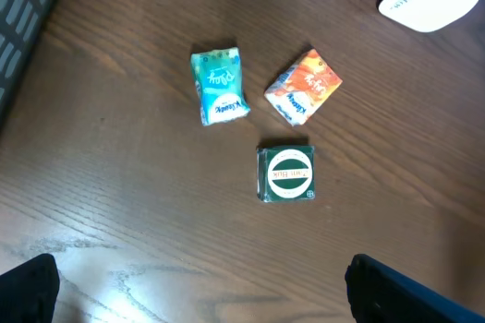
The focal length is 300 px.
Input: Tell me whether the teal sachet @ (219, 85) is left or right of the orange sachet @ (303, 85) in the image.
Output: left
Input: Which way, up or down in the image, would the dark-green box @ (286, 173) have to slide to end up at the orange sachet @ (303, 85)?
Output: up
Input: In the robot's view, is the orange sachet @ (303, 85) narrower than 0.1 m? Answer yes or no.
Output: yes
